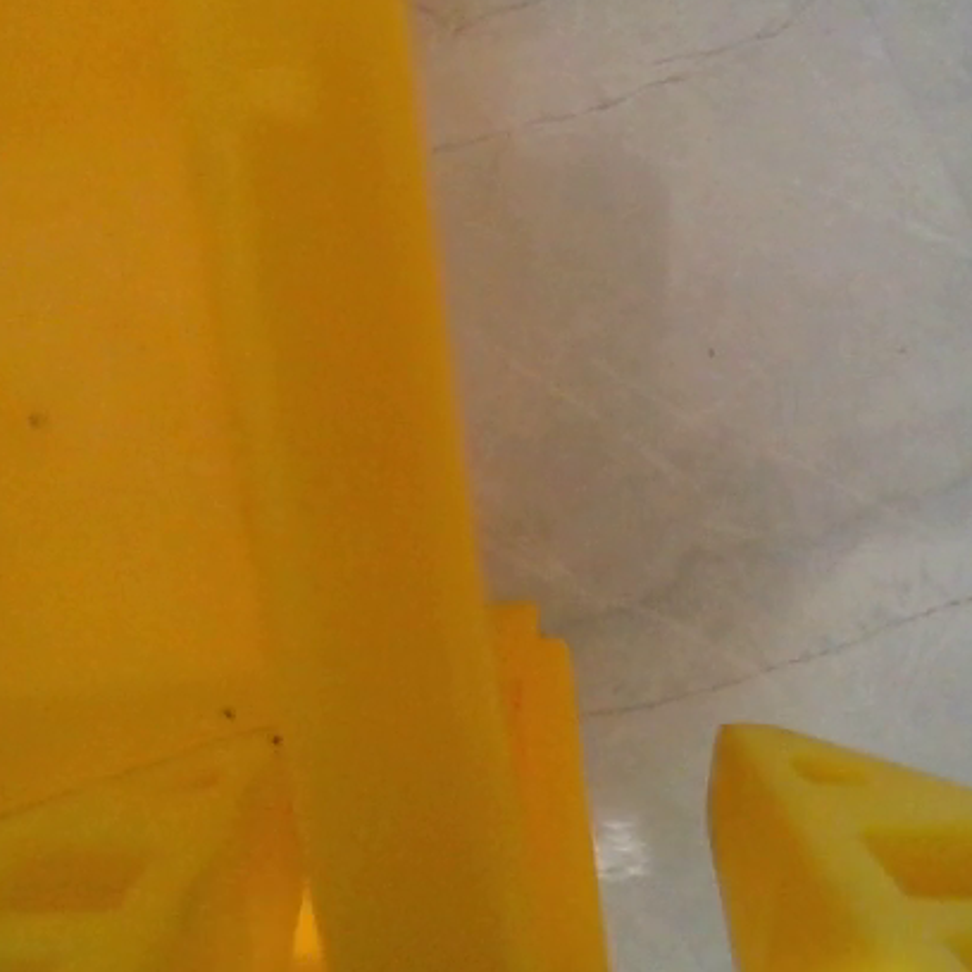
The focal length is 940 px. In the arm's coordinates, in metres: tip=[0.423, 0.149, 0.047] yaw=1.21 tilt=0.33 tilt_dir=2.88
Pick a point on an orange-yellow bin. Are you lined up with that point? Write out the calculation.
Orange-yellow bin: at (25, 327)
Spot straight below the gripper: (506, 775)
Gap right in the picture ~ -0.056 m
Gap up in the picture ~ 0.044 m
Picture right, in the arm's axes = (cos(yaw), sin(yaw)) = (cos(1.21), sin(1.21)) = (0.353, 0.936)
Picture up, in the arm's axes = (-sin(yaw), cos(yaw)) = (-0.936, 0.353)
Move = gap right * picture right + gap up * picture up = -0.056 * (0.353, 0.936) + 0.044 * (-0.936, 0.353) = (-0.061, -0.037) m
Target = tip + move = (0.423, 0.149) + (-0.061, -0.037) = (0.362, 0.112) m
Distance to move = sqrt((-0.061)**2 + (-0.037)**2) = 0.071 m
Lined up (within 0.02 m)? 0.071 >= 0.02, so no
